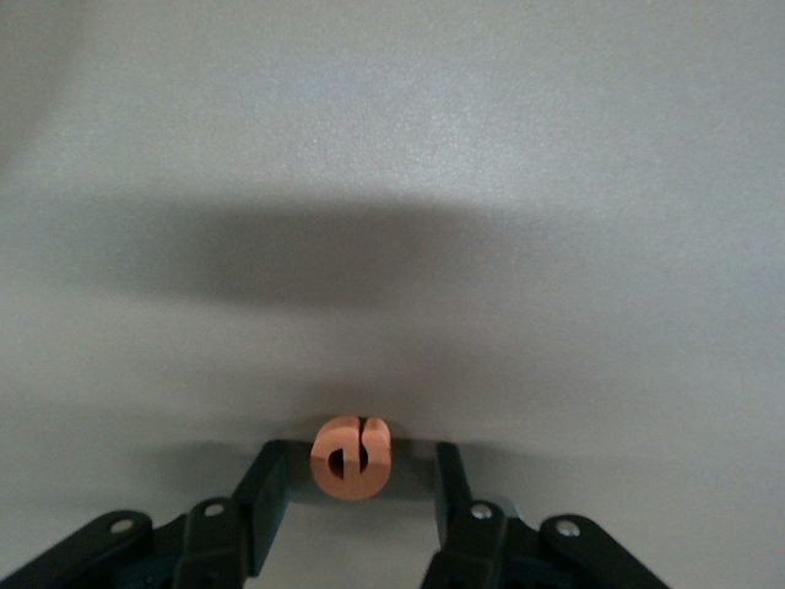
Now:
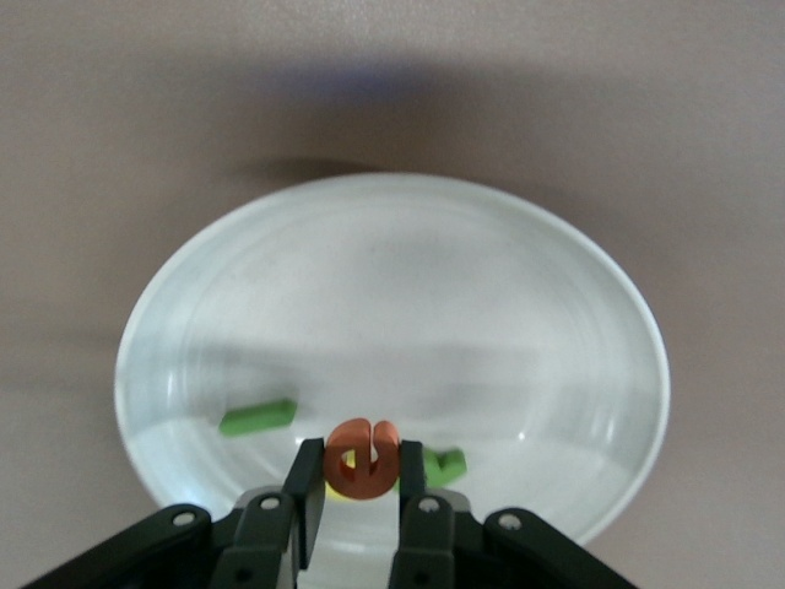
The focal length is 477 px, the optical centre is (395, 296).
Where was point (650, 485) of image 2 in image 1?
out of view
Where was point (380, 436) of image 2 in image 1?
moved
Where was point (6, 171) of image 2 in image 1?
out of view
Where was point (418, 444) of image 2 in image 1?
on the gripper
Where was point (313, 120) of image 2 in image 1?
out of view
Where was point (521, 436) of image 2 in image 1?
out of view
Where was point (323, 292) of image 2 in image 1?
out of view
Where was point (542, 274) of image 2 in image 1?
out of view
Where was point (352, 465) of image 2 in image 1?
moved
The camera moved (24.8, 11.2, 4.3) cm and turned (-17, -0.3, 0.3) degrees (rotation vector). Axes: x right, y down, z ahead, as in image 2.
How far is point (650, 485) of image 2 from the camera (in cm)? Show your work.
In image 1: out of view, so can't triangulate
Depth by eye ~ 21.8 cm
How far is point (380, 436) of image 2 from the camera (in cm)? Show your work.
In image 1: it moved, so can't triangulate
Depth by eye ~ 15.3 cm
